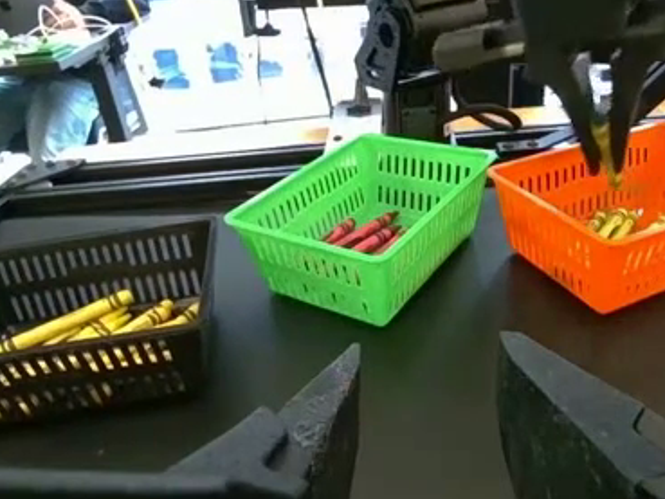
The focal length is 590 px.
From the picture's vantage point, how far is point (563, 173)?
1.263 ft

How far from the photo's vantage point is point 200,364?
0.950 ft

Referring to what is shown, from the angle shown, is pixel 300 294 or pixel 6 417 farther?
pixel 300 294

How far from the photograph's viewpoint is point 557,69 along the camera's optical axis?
31.4 cm

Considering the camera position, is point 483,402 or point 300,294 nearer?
point 483,402

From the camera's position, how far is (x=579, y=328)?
31.2 centimetres

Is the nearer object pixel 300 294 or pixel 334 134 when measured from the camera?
pixel 300 294

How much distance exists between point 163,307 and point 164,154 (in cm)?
26.0

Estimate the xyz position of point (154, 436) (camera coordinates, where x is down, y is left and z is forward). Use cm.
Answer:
(9.1, 8.6, 28.3)

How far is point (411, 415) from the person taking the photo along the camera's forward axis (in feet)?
0.903

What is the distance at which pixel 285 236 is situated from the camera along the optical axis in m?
0.322

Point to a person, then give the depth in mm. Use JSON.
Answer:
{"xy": [49, 4], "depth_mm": 1808}

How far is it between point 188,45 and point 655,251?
116.81 inches

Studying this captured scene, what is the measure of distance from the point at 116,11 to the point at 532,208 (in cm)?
206.7

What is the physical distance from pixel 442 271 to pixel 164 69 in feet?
9.509

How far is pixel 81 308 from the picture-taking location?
353 mm

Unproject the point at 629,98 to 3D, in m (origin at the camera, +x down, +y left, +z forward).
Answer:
(-0.085, -0.167, 0.319)

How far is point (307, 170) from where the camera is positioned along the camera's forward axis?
397 mm
